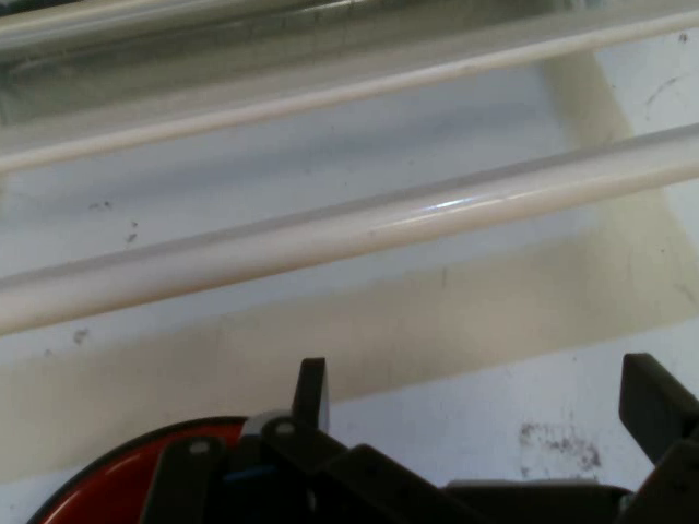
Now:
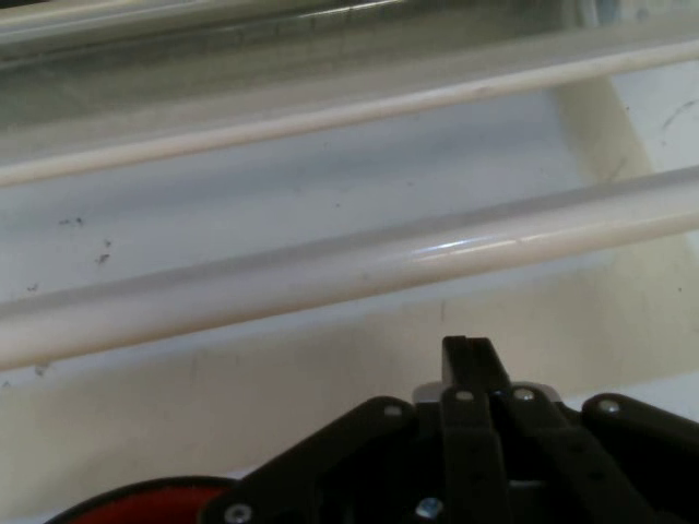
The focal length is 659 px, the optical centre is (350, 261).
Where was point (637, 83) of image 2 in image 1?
[622, 63]
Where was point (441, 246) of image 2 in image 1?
[437, 205]
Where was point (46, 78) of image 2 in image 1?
[69, 74]
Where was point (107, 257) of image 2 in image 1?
[135, 236]
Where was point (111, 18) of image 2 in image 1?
[130, 16]
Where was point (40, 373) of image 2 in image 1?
[78, 342]
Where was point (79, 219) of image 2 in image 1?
[107, 203]
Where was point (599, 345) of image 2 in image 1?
[587, 303]
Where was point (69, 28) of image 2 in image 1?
[91, 27]
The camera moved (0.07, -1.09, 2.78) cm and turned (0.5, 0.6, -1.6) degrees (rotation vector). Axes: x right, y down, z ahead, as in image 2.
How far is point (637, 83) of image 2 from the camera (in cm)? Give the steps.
In image 1: (622, 63)
Lens distortion: small
Corrected for the turn = (622, 63) rotated by (-0.5, -0.6, 1.6) degrees = (619, 78)
Shift in x = 619 - 637 = -18 px
Pixels from centre = 619 - 350 = 269 px
Depth = (focal length * move right - pixels from centre * move ahead) / shift = (659 * 0.07 - 269 * 2.78) / (-18) = (46.13 - 747.82) / (-18) = -701.69 / (-18) = 39.0 cm
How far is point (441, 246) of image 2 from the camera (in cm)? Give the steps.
In image 1: (437, 205)
Lens distortion: small
Corrected for the turn = (437, 205) rotated by (-0.5, -0.6, 1.6) degrees = (431, 213)
Shift in y = 213 - 246 = -33 px
Pixels from centre = 213 - 261 = -48 px
Depth = (focal length * move down - pixels from centre * move ahead) / shift = (659 * (-1.09) - (-48) * 2.78) / (-33) = (-718.31 - (-133.44)) / (-33) = -584.87 / (-33) = 17.7 cm
